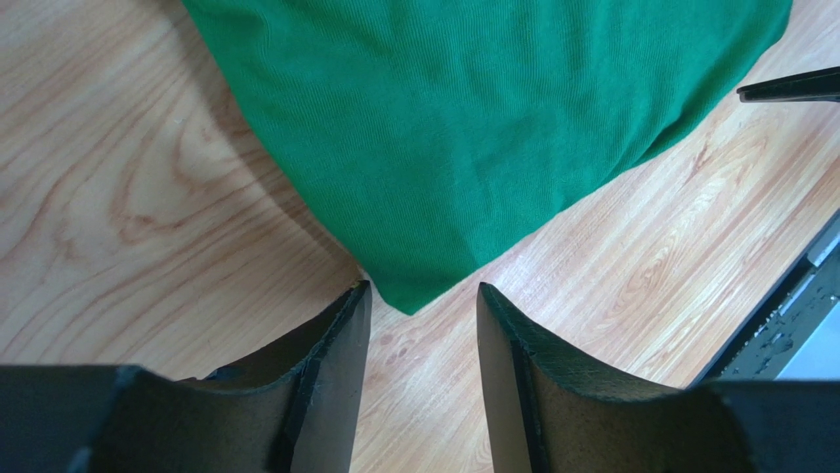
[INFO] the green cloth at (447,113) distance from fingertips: 6 centimetres
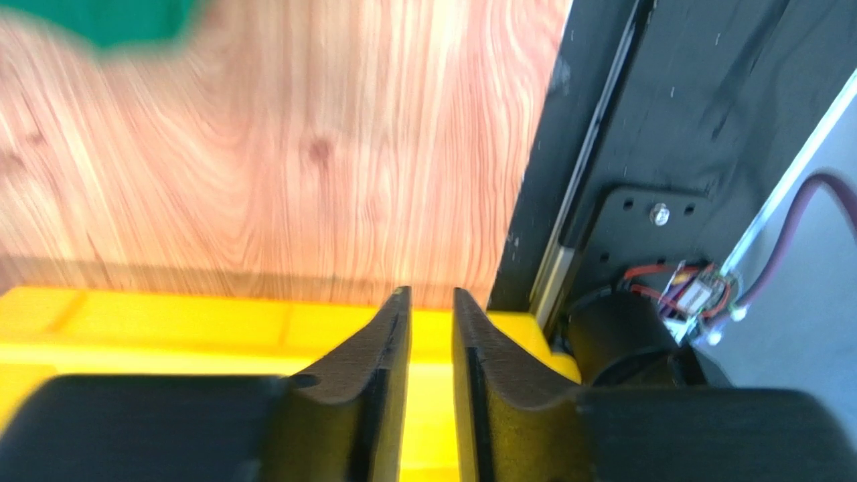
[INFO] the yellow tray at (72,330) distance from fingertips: 23 centimetres
